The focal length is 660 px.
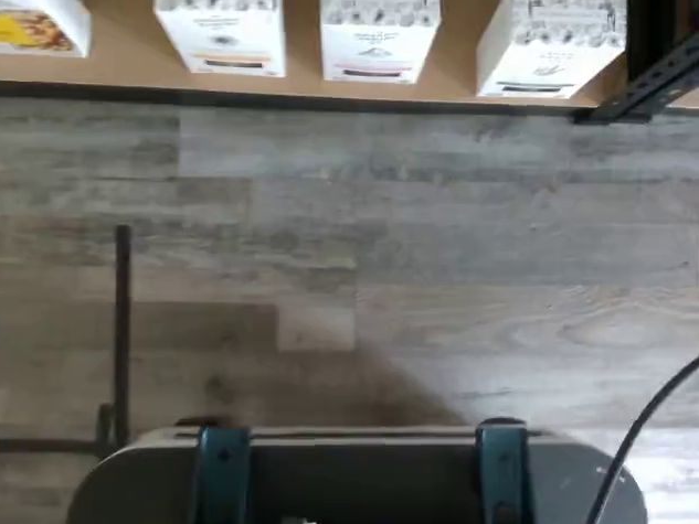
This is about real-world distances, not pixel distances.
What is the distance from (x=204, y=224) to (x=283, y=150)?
0.489 ft

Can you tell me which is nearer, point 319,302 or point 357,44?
point 357,44

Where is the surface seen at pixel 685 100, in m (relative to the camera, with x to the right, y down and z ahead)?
(0.450, -0.215, 0.895)

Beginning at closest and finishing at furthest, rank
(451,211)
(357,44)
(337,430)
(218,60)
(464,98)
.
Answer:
(337,430)
(357,44)
(218,60)
(464,98)
(451,211)

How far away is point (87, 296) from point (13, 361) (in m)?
0.13

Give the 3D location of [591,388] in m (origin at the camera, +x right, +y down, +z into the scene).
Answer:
(0.334, 0.175, 0.917)

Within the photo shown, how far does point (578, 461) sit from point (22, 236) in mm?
752

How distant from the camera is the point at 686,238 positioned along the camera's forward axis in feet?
3.08

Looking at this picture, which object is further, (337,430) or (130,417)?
(130,417)

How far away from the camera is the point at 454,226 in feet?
3.04

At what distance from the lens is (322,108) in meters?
0.93

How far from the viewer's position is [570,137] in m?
0.94

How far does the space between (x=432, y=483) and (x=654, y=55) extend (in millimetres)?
590

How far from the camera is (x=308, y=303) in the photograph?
0.92 m

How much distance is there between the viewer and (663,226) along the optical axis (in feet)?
3.08

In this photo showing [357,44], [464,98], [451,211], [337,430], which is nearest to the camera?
[337,430]

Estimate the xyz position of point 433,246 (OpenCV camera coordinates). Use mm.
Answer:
(117, -22, 925)

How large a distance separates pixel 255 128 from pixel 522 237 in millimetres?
403

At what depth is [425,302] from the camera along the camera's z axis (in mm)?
918

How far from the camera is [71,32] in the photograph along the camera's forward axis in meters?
0.80

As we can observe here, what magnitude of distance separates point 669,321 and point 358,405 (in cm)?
45.0

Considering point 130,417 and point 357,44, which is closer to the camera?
point 357,44

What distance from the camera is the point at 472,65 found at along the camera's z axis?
873 millimetres
